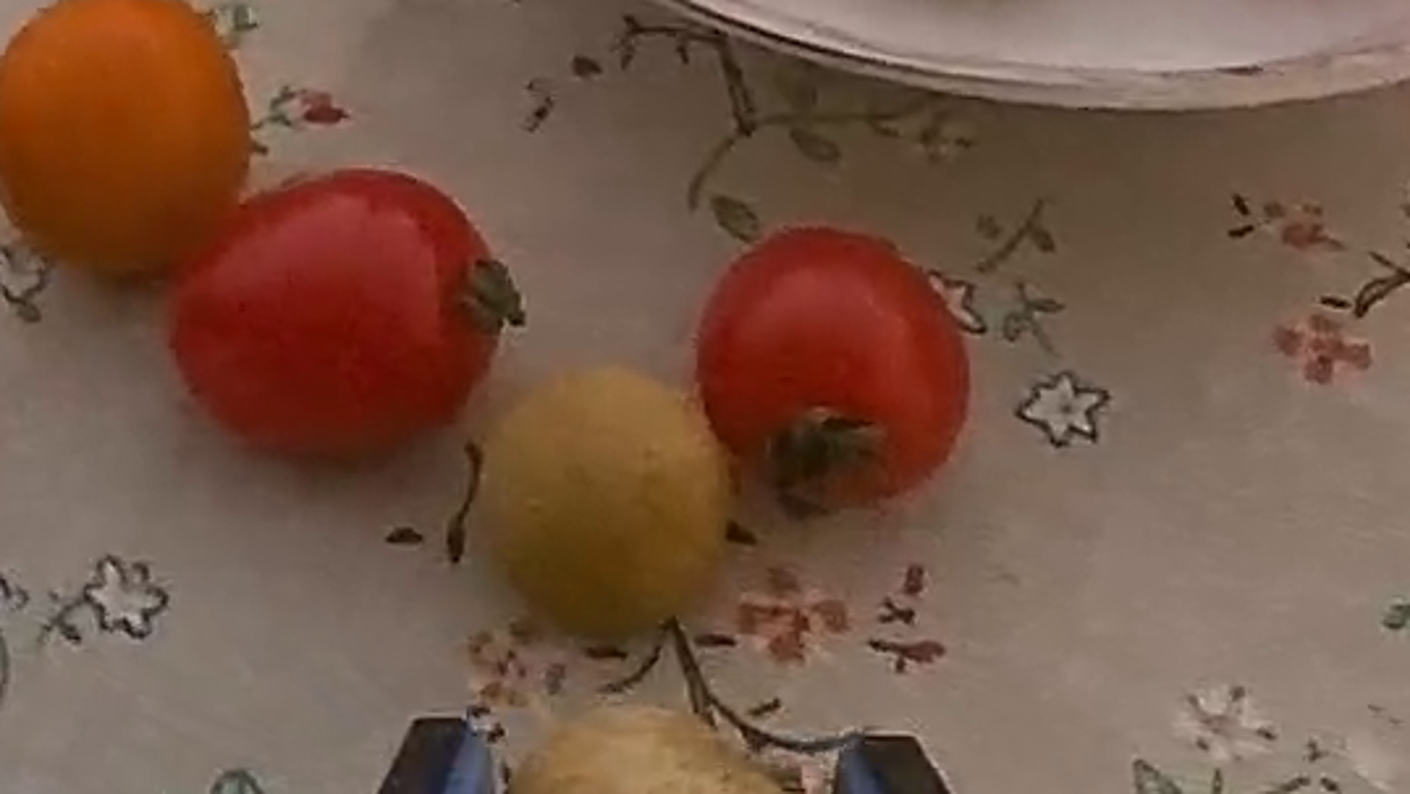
With respect to the oval red tomato seen at 336,318, the small tan fruit seen at 598,496 is positioned to the right in the frame.
The way the oval red tomato seen at 336,318 must go, vertically in the frame, to land at the small tan fruit seen at 598,496 is down.
